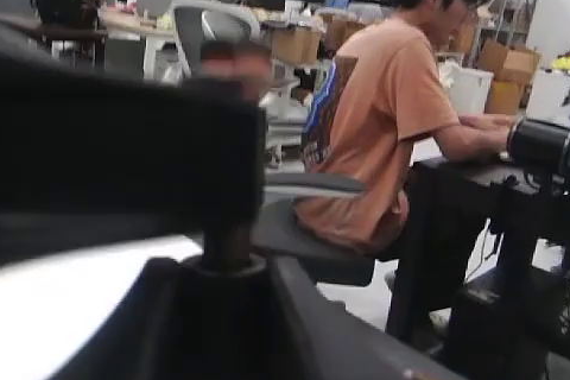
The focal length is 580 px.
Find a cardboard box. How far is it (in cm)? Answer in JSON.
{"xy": [504, 99], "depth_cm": 498.9}
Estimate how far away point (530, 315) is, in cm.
161.1
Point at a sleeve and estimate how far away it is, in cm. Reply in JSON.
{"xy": [419, 105], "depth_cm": 133.8}
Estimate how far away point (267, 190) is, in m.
1.401
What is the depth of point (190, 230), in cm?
11.0
